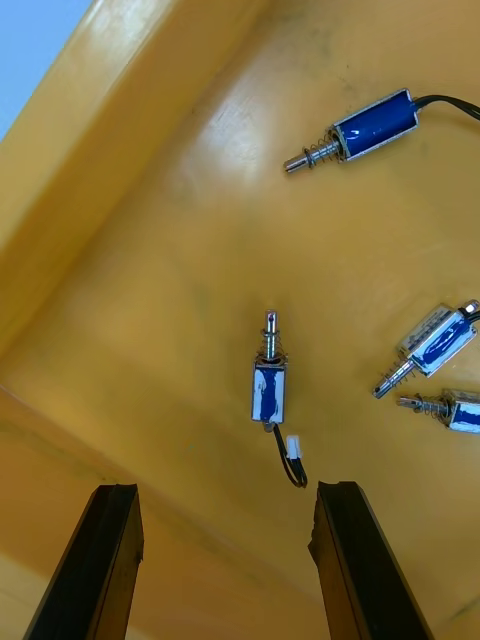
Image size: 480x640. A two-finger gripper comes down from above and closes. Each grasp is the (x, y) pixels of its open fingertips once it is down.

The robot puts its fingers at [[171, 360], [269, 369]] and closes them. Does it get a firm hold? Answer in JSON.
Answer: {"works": false, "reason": "finger_hits_object"}

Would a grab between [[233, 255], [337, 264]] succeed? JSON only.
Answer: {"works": false, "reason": "misses"}

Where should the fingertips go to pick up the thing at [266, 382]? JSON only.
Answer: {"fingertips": [[227, 360], [309, 366]]}

